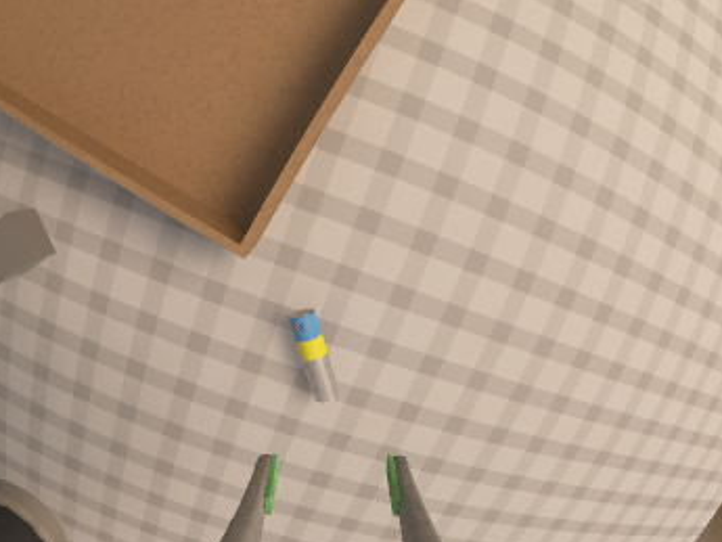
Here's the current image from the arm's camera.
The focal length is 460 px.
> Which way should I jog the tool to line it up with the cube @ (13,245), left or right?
left
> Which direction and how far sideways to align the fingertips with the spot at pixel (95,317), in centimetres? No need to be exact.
left 14 centimetres
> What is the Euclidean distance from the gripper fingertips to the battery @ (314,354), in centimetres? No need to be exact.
~11 centimetres
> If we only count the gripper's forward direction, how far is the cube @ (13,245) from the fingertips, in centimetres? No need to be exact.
~9 centimetres
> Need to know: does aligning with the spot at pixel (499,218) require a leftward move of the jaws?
nope
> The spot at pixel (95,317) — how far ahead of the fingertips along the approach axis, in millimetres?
~121 millimetres
